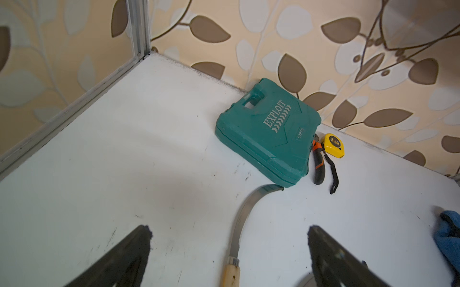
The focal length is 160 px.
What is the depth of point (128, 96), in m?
0.335
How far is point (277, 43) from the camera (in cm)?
41.3
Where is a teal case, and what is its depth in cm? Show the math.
Location: (267, 132)
Edge pixels: (237, 101), (308, 157)
Span in the image = √((308 − 237)² + (157 − 101)²) = 90 px
True span ≈ 17.9 cm
Distance from the camera = focal length × true span ÷ span in the image = 160 × 17.9 ÷ 90 = 31.8 cm
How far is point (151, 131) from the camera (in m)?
0.305
